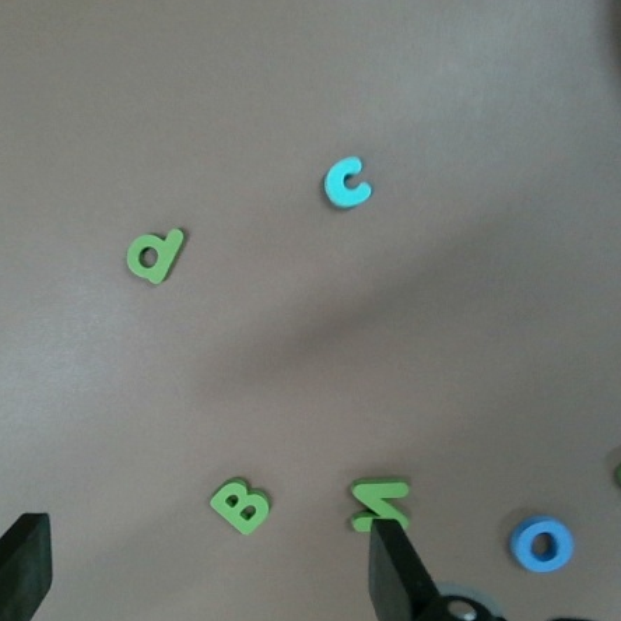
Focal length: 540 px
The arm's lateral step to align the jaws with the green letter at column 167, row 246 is 1.3 in left.
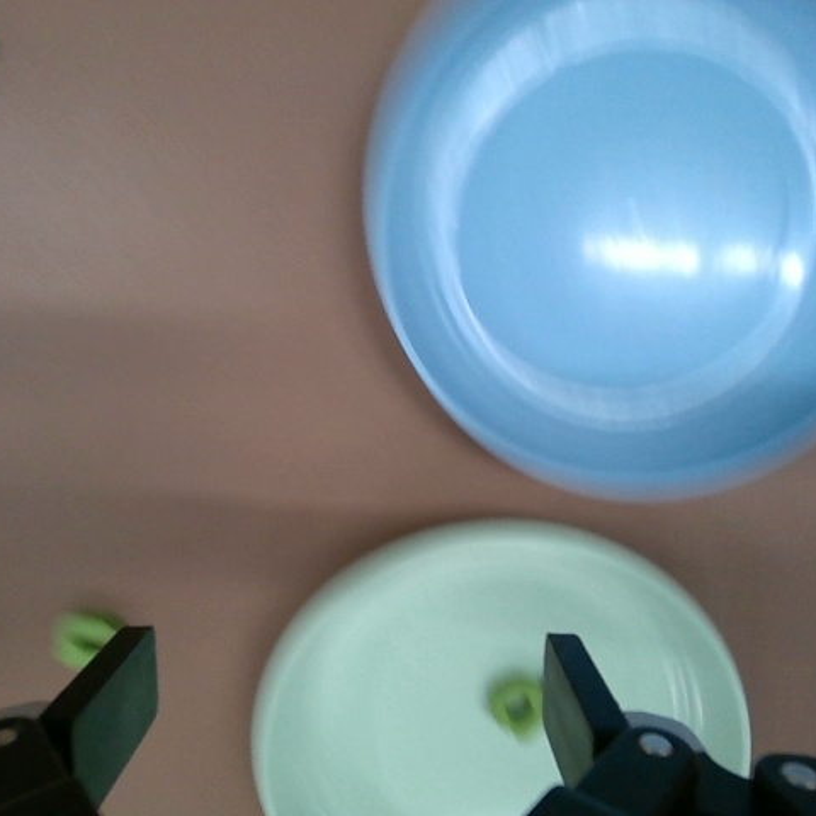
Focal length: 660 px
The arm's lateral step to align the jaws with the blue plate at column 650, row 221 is 4.1 in right.
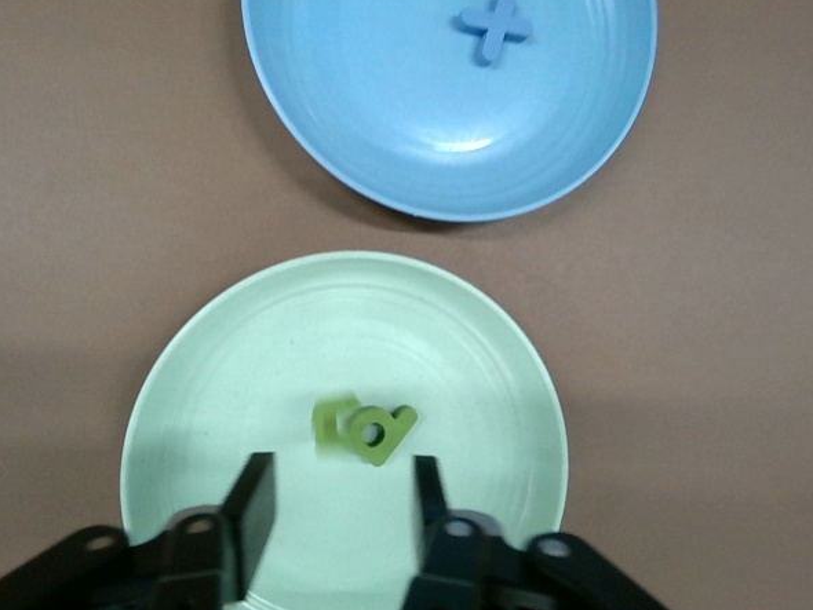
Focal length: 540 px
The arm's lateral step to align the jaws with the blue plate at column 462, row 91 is 2.1 in right.
